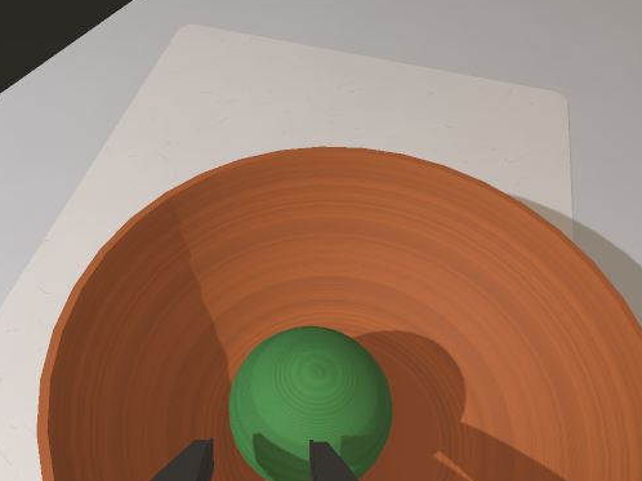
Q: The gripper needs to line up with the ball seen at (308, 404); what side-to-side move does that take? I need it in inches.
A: Just about 0.5 in right.
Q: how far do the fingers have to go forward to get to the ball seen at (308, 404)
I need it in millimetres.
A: Approx. 13 mm.
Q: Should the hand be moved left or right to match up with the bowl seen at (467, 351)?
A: Easy: right.
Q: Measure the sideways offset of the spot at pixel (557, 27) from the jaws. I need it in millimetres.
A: Estimate: 191 mm right.
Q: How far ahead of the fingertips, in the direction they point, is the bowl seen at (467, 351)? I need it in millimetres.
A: 80 mm more.
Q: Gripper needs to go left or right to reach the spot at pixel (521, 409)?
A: Hmm, right.
